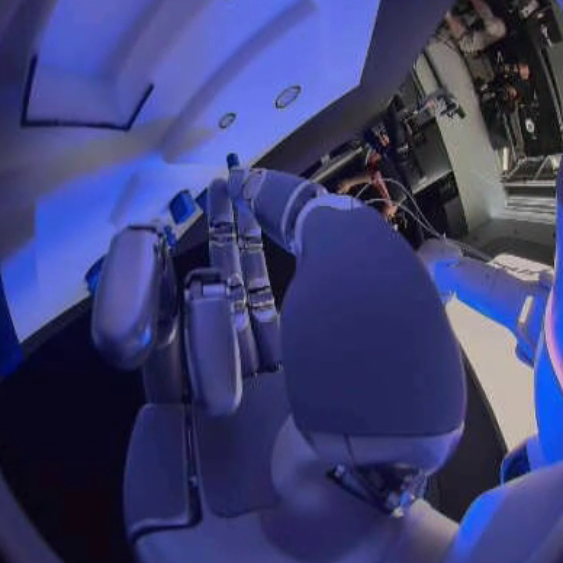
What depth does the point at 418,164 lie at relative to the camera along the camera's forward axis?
106.3 cm

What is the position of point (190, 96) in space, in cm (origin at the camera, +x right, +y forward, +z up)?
(-4.7, 7.4, 7.2)

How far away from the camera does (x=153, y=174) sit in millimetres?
112

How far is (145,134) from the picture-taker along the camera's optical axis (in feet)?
0.249

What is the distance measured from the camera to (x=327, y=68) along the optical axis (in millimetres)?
119

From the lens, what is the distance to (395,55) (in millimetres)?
141

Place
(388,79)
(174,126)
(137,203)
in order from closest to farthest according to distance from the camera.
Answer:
1. (174,126)
2. (137,203)
3. (388,79)

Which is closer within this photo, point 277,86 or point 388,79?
point 277,86

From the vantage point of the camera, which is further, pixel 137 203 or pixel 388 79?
pixel 388 79

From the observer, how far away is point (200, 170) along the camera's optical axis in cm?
15.5

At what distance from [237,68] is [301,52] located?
0.047 m

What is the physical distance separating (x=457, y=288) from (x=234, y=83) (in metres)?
0.522

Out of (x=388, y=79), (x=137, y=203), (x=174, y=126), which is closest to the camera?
(x=174, y=126)

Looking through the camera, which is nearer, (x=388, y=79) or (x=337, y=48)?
(x=337, y=48)

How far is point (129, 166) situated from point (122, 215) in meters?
0.055

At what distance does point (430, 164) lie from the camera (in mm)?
1049

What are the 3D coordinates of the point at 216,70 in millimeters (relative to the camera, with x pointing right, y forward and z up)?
(-32, 67, 79)

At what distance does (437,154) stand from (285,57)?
5.285ft

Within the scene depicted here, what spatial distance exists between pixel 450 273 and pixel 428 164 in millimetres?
1174

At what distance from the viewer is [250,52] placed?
0.068 m

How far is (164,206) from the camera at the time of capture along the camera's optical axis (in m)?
0.162

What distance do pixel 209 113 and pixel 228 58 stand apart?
0.034 metres

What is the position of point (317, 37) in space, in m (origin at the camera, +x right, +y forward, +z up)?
(0.020, 0.079, 0.119)
